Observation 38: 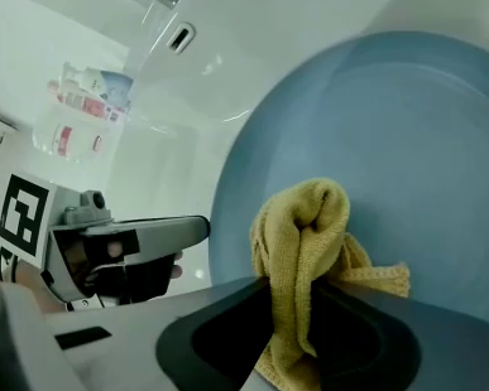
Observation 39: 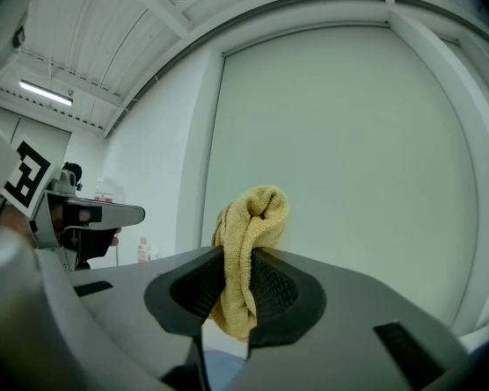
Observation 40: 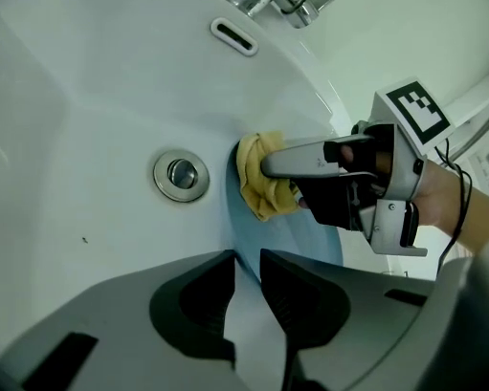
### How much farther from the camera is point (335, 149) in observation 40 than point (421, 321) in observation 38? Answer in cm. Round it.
6

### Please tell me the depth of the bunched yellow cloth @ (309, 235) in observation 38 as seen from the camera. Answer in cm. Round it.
9

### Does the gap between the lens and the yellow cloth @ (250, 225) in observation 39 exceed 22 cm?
No.

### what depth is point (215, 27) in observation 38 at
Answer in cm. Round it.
14

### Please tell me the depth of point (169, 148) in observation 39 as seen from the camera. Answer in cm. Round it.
71

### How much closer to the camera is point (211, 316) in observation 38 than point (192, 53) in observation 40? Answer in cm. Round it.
2

